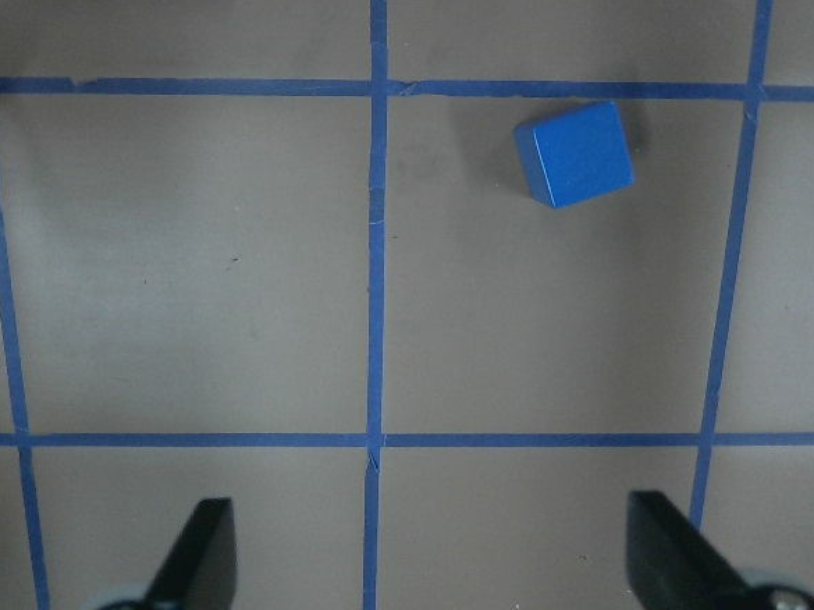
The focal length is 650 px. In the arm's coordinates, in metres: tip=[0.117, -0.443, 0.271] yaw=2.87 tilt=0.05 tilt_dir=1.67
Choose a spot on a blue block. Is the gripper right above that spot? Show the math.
Blue block: pixel (572, 152)
Going straight down, the gripper lands at: (389, 296)
Error right in the image ≈ 0.103 m
Error up in the image ≈ 0.091 m
Image right, in the arm's axes = (cos(yaw), sin(yaw)) = (cos(2.87), sin(2.87)) = (-0.963, 0.268)
Image up, in the arm's axes = (-sin(yaw), cos(yaw)) = (-0.268, -0.963)
Move = error right × image right + error up × image up = 0.103 × (-0.963, 0.268) + 0.091 × (-0.268, -0.963) = (-0.124, -0.060) m
Goal = tip + move = (0.117, -0.443) + (-0.124, -0.060) = (-0.007, -0.503) m
Distance to move = √((-0.124)² + (-0.060)²) = 0.138 m
Lined up (within 0.02 m)? 0.138 ≥ 0.02, so no
